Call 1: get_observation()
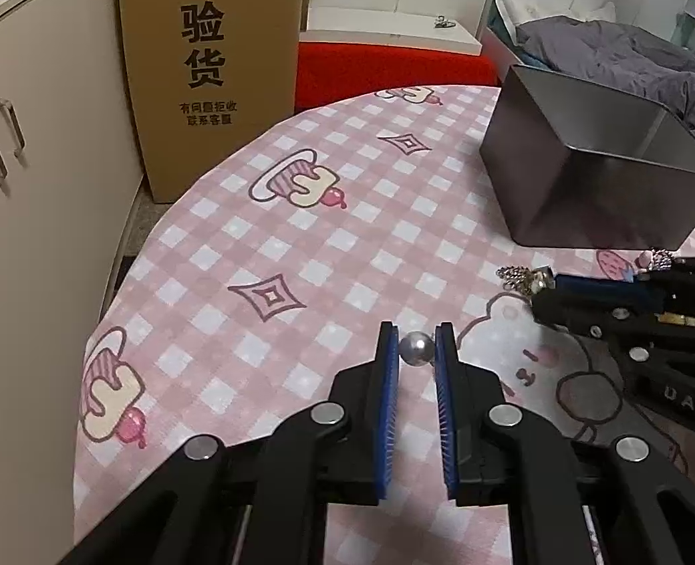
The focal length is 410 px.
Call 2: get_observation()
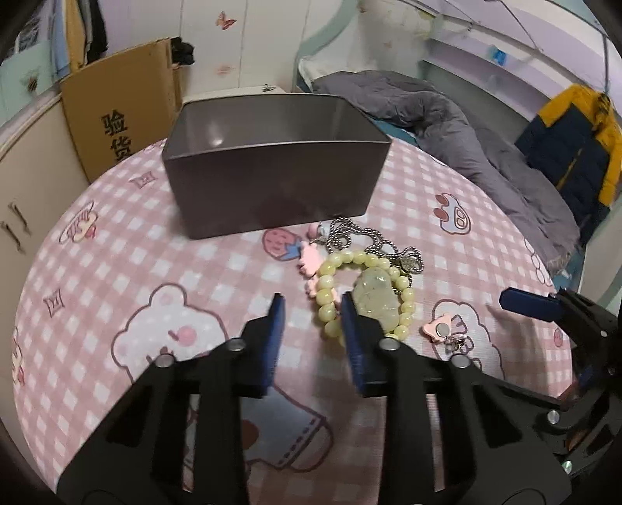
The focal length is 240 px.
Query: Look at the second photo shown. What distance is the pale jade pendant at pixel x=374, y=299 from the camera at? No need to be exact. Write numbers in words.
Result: fourteen centimetres
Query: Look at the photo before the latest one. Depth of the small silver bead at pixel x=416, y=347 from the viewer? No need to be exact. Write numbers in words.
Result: thirteen centimetres
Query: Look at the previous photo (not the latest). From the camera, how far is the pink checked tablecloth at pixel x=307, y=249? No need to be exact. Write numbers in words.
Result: twenty centimetres
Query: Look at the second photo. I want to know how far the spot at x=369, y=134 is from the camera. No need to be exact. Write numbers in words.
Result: seventeen centimetres
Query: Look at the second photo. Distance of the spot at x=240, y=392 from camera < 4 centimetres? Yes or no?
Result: no
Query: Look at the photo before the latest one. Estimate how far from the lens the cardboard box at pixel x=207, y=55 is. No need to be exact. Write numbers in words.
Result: eighty-four centimetres
